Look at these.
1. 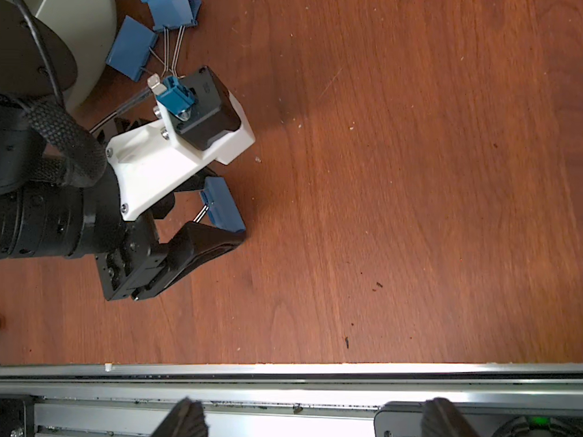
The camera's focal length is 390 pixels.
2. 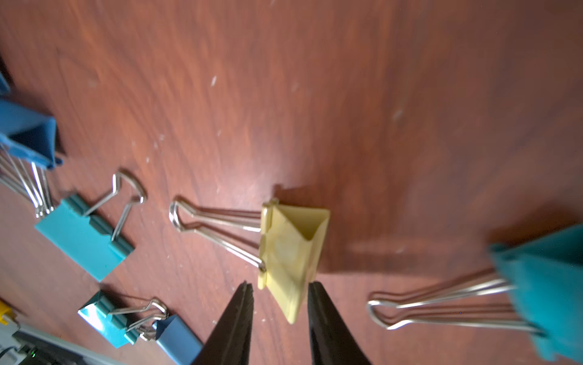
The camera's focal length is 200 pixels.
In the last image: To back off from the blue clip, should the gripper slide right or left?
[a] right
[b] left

a

